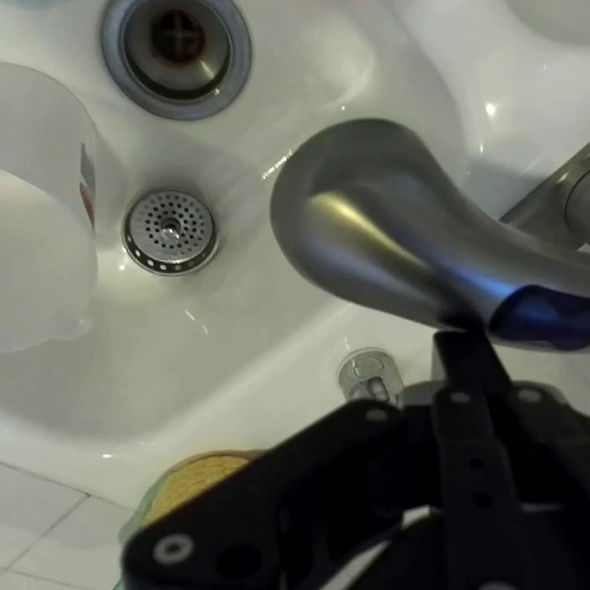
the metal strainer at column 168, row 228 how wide I'd estimate 0.080 m.
